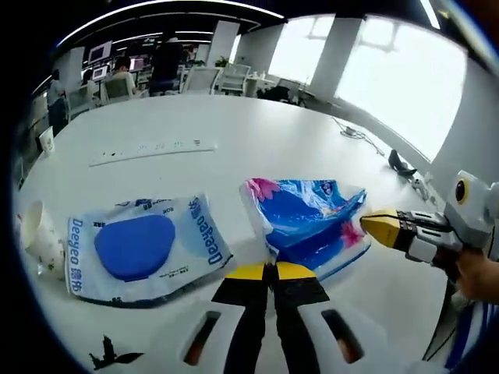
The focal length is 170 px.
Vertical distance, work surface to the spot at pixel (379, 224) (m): 0.08
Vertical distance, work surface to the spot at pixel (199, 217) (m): 0.02
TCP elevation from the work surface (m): 0.05
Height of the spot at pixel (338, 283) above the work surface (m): 0.00
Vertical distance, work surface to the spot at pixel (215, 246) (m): 0.02
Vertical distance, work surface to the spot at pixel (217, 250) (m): 0.02
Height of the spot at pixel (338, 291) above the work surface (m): 0.00
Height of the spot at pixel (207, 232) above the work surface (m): 0.02
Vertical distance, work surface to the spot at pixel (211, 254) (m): 0.02
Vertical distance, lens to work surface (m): 0.17
